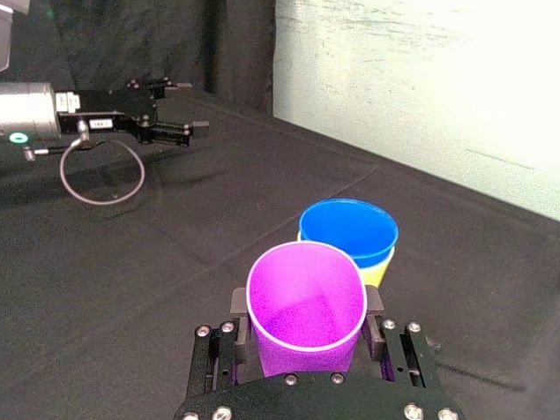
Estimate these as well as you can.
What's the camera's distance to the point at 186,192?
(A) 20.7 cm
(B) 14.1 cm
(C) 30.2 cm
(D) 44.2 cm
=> D
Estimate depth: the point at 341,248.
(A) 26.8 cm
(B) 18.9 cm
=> A
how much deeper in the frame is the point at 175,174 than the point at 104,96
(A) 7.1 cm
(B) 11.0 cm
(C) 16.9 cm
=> B
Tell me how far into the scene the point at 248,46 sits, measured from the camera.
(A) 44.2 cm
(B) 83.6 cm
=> B
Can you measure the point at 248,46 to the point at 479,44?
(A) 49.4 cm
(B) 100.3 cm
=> A
